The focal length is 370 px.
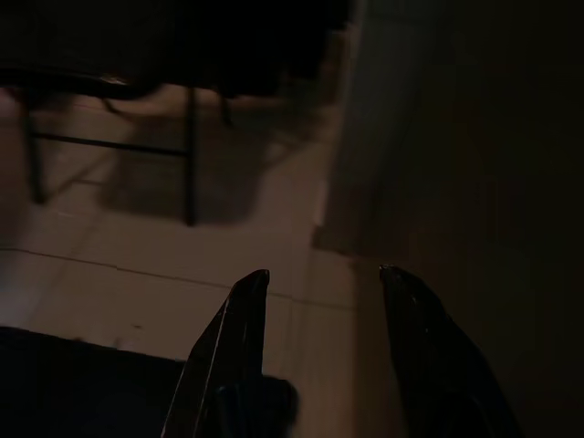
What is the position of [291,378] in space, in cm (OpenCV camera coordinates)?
(-0.1, 34.0, 78.0)

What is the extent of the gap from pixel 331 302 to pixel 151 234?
48.7 cm

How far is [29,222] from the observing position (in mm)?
951

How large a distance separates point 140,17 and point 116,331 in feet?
2.298

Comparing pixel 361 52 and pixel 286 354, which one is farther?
pixel 286 354

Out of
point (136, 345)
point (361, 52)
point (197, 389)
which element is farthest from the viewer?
point (136, 345)

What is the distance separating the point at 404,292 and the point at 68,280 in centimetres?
95.4

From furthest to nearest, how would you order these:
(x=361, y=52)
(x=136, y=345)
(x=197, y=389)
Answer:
(x=136, y=345) → (x=361, y=52) → (x=197, y=389)

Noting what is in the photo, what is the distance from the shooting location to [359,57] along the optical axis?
1.917ft

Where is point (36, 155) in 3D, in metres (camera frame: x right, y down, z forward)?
(-0.648, -0.152, 0.945)

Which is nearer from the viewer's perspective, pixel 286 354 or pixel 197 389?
pixel 197 389

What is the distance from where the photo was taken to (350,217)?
2.797ft

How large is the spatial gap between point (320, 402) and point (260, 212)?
49.7cm

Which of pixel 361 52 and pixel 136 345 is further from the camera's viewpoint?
pixel 136 345

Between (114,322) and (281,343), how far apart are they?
0.370 metres

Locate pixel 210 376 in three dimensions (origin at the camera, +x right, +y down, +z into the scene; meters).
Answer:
(-0.015, 0.030, 0.069)

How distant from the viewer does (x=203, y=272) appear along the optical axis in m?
0.902

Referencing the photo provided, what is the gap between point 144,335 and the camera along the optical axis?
2.648ft

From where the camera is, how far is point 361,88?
622 millimetres

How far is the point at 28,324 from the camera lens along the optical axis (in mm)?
805

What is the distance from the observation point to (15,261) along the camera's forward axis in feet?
2.898

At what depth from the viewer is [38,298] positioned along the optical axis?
32.96 inches

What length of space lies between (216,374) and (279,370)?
2.550 ft
